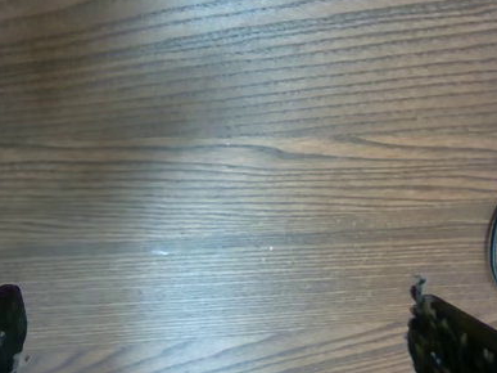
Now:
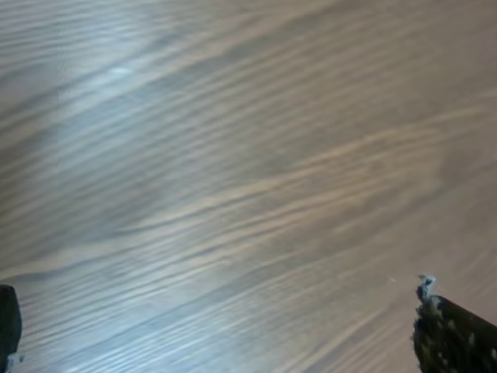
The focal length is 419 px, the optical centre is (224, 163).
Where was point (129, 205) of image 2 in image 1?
[380, 117]
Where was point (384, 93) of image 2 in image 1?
out of view
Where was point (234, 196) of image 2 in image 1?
[473, 144]
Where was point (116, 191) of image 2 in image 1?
[376, 98]
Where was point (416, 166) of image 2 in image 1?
out of view
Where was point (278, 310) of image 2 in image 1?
[455, 268]
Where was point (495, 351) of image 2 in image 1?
on the gripper
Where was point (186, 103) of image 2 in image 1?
[477, 34]
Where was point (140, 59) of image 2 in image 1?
out of view
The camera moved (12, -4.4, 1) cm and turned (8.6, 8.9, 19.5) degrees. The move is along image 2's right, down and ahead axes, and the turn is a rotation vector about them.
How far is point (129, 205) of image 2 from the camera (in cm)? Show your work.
Match in image 1: (380, 117)
Lens distortion: small
With the camera's turn undone = (380, 117) rotated by (-8.6, -8.9, -19.5) degrees = (297, 143)
Shift in x = 297 - 129 = 168 px
Pixels from centre = 297 - 224 = 73 px
Depth = (focal length × move right - pixels from centre × move ahead) / shift = (419 × 12 - 73 × 1) / 168 = (5028 - 73) / 168 = 4955 / 168 = 29.5 cm
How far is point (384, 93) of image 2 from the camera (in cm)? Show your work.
Match in image 1: out of view, so can't triangulate
Estimated depth ≈ 36.7 cm
